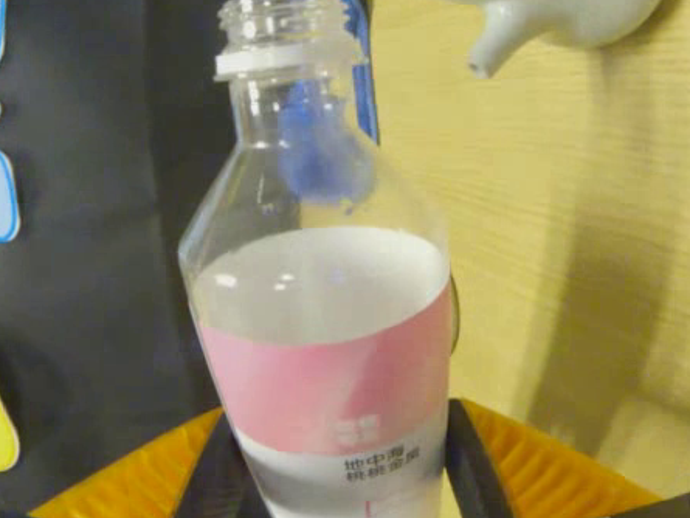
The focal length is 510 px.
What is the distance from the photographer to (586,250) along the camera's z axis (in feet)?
0.620

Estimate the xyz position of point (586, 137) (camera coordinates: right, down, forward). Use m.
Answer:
(0.098, -0.053, 0.177)

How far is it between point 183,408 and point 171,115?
1.555ft

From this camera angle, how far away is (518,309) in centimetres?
23.8

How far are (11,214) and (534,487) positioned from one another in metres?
0.633

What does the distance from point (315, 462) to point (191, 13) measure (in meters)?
0.596

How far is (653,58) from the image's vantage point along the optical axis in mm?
134

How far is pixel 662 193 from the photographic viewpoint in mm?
146

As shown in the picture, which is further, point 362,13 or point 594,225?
point 362,13

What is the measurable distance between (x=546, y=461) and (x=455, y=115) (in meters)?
0.217

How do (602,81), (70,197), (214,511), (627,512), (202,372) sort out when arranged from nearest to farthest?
(627,512) < (214,511) < (602,81) < (70,197) < (202,372)

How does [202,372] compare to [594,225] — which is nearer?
[594,225]

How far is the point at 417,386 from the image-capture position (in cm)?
10.9

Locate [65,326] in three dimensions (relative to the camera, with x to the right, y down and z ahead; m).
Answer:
(-0.371, 0.113, 0.587)

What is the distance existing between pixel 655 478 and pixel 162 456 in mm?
182

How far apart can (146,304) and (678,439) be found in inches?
24.04

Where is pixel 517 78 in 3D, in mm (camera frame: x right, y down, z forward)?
(82, -94, 208)

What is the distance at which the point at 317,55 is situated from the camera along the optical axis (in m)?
0.092

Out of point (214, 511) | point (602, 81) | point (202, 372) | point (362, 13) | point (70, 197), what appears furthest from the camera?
point (202, 372)

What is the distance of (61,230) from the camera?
1.797 feet

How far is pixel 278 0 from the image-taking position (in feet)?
0.287

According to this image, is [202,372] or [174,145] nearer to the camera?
[174,145]

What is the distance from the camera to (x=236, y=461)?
13.2cm
